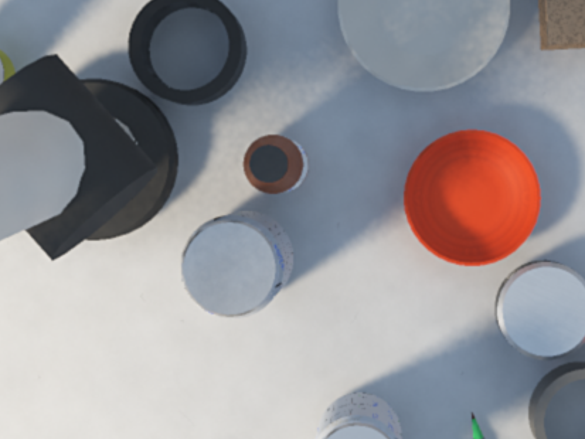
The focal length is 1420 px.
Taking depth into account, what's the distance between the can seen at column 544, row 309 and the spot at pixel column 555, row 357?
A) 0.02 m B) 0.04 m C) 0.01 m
B
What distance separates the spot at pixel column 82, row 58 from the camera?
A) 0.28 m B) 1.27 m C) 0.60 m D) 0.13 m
B
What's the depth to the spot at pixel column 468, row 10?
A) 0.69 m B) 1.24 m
B
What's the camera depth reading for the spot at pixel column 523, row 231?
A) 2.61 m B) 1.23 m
B
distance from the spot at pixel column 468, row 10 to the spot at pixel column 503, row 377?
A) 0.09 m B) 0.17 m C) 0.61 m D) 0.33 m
D
